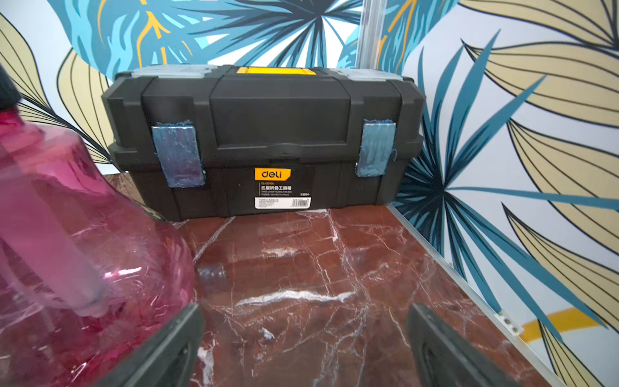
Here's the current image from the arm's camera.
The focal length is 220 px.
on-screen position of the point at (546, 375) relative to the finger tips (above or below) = below
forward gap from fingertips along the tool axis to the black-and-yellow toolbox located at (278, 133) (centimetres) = 21
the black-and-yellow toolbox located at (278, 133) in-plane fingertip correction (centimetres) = 4 to the left, then 2 up
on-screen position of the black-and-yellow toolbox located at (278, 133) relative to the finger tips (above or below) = above
